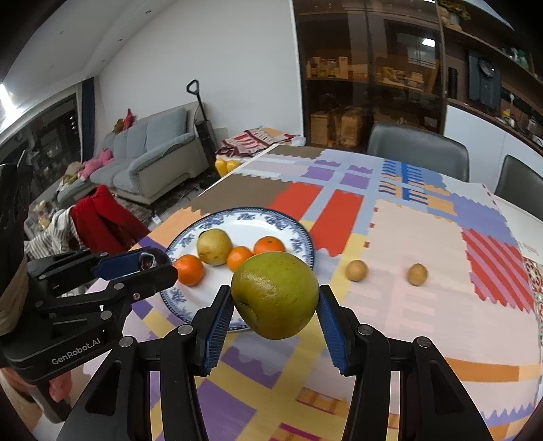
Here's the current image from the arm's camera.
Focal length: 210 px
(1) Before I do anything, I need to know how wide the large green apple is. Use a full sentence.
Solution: The width of the large green apple is 45 millimeters.
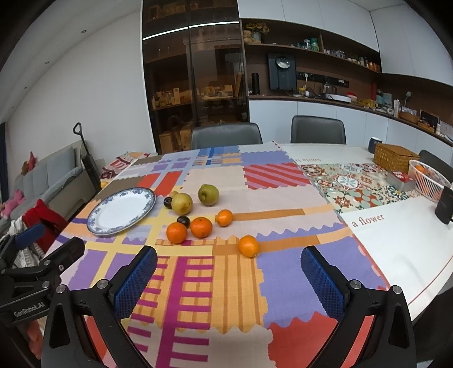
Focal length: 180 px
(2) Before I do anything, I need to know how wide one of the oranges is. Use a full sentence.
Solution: The width of one of the oranges is 34 millimeters.
